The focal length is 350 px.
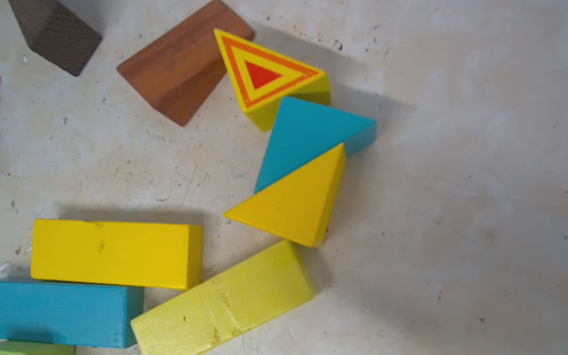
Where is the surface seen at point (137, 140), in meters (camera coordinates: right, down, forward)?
(-0.078, -0.017, 0.198)

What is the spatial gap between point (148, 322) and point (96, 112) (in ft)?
0.37

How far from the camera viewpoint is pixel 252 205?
0.15 meters

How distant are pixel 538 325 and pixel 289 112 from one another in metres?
0.14

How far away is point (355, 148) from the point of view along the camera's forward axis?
15.7cm

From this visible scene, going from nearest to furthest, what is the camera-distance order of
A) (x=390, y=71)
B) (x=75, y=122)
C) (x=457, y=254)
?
(x=457, y=254), (x=390, y=71), (x=75, y=122)

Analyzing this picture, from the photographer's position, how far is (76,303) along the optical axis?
6.93 inches

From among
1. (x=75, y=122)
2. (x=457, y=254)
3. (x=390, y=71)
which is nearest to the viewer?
(x=457, y=254)

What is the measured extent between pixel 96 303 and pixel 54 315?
1.01 inches

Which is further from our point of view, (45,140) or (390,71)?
(45,140)

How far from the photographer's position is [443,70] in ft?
0.54

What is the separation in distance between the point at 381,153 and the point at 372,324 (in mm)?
74

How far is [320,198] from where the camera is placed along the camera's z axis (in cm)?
14.0

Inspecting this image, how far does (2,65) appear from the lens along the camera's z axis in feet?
0.75

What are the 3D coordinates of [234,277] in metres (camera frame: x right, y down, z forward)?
(-0.022, 0.044, 0.158)

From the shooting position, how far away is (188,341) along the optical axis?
0.519ft

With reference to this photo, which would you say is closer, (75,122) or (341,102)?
(341,102)

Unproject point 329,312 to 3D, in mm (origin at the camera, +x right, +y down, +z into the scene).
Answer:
(22, 60, 157)

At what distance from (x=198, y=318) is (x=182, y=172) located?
7.1 cm

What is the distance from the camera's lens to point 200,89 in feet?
0.60

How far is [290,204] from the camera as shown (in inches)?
5.63

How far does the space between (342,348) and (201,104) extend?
135 millimetres
